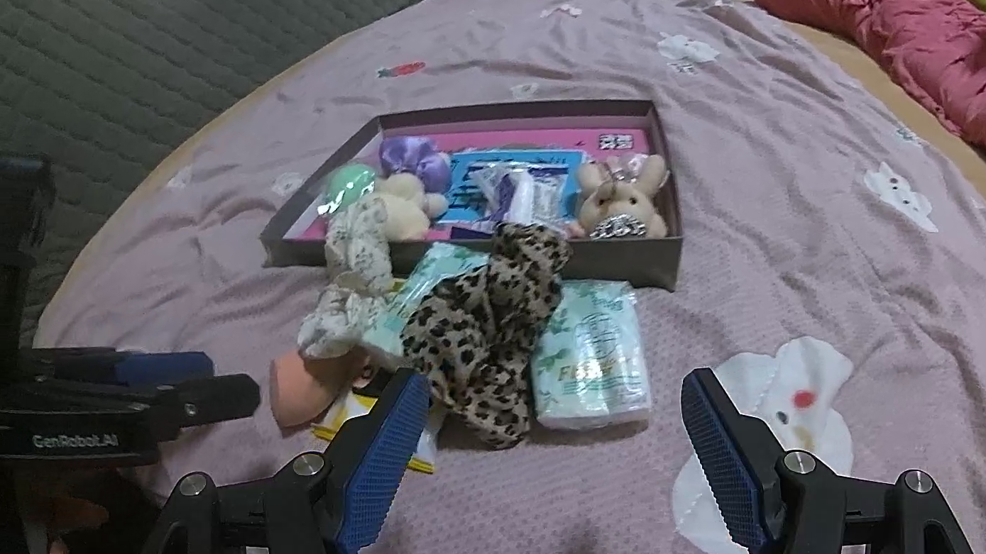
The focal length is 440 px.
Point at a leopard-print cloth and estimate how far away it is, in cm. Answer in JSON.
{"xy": [473, 335], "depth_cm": 18.6}
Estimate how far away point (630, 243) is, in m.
0.24
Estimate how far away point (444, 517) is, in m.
0.17
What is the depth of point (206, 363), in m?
0.18
